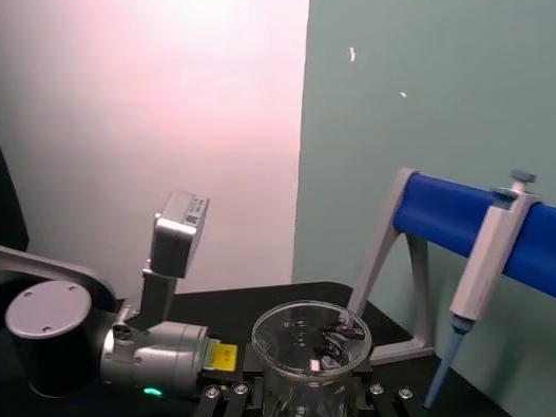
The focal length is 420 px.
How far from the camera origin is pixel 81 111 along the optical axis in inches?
35.92

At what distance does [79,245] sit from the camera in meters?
0.98

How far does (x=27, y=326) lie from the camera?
292mm

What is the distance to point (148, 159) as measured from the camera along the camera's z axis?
0.97m

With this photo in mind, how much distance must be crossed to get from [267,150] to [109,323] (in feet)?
2.52

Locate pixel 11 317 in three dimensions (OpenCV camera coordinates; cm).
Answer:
(-19.1, 7.8, 29.6)

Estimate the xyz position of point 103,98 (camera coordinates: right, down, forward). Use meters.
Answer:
(-0.379, -0.239, 0.918)

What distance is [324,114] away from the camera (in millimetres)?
931

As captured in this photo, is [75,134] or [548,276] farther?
[75,134]

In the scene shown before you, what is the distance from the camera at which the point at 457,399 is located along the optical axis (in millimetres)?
498

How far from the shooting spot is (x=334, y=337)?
0.17 m

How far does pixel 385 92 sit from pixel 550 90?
12.10 inches

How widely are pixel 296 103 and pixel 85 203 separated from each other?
0.55 metres

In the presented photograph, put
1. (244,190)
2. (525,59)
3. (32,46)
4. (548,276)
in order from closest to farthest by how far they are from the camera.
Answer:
1. (548,276)
2. (525,59)
3. (32,46)
4. (244,190)

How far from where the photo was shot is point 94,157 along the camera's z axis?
94.3cm

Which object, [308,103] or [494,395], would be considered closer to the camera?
[494,395]

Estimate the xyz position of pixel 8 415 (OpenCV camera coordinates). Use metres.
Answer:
(-0.282, 0.217, 0.428)

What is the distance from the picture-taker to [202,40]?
941 mm

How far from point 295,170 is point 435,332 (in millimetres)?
585

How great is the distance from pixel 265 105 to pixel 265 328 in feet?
2.95

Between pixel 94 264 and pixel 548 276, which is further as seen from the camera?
pixel 94 264

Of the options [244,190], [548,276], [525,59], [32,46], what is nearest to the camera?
[548,276]

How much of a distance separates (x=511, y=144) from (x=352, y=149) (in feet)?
1.20
